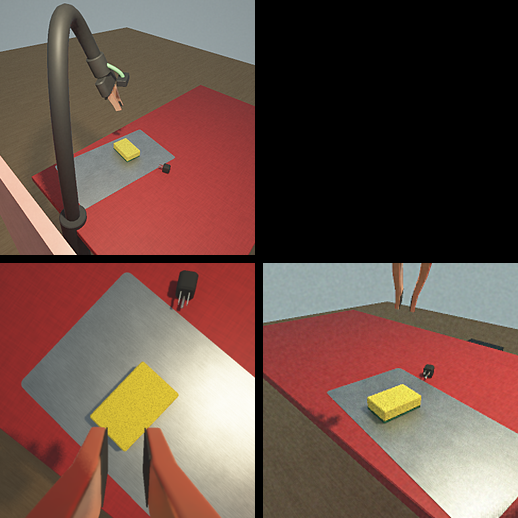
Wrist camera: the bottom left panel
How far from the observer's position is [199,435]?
34.2 centimetres

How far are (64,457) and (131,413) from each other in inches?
5.16

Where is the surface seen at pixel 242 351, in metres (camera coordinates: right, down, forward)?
(0.175, -0.059, 0.351)

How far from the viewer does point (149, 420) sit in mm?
322

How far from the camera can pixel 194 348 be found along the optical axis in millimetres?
360

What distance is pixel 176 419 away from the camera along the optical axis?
13.77 inches

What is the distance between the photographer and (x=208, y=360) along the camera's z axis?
13.97 inches

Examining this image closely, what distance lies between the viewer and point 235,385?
34.5 centimetres

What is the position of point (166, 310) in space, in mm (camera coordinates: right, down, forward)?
(63, -127, 373)

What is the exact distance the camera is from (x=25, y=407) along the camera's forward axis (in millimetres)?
384

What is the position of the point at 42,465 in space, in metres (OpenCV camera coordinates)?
(-0.464, 0.413, 1.305)

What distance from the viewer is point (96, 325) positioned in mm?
385

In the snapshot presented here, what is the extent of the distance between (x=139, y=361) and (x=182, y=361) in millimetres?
66

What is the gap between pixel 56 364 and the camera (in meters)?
0.385
